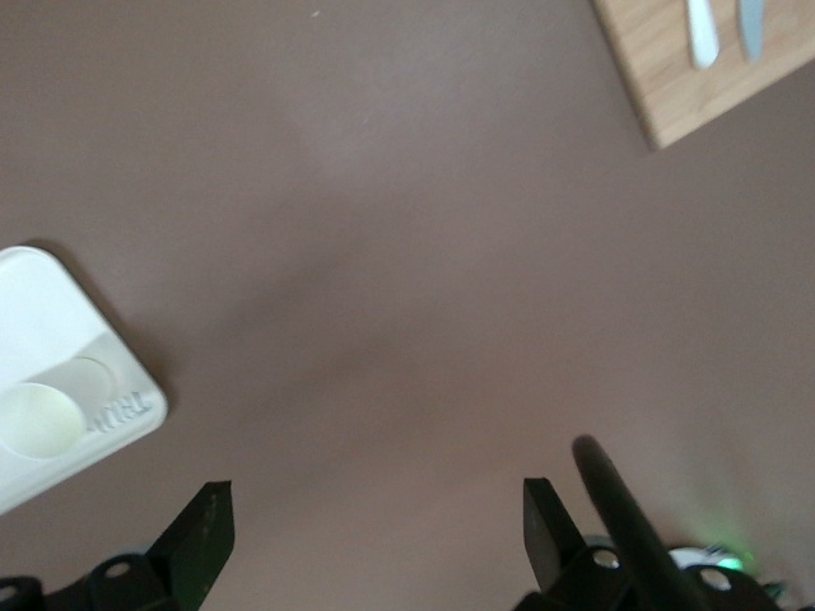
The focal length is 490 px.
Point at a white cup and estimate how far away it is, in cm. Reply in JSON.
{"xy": [46, 410], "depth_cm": 44.4}
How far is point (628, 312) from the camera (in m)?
0.55
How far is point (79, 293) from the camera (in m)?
0.48
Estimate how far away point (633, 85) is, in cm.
46.8
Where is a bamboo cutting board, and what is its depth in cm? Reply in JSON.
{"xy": [678, 96], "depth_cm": 47.1}
